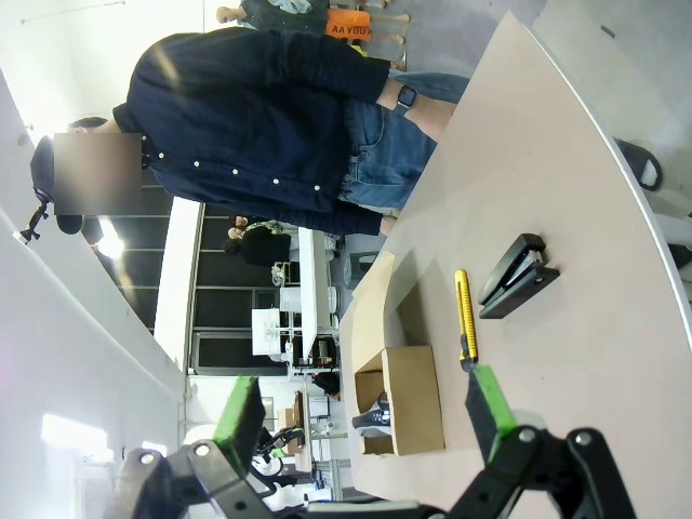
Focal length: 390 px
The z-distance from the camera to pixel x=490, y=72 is 0.5 meters.
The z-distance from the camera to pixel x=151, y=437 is 3.9 meters.
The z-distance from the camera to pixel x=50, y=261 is 2.2 meters.
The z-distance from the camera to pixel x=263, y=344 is 5.1 meters.
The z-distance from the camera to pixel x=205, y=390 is 5.8 meters.
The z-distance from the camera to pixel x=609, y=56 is 1.0 meters.
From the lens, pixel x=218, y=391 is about 5.8 meters away.
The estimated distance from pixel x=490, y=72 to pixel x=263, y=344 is 5.0 meters.
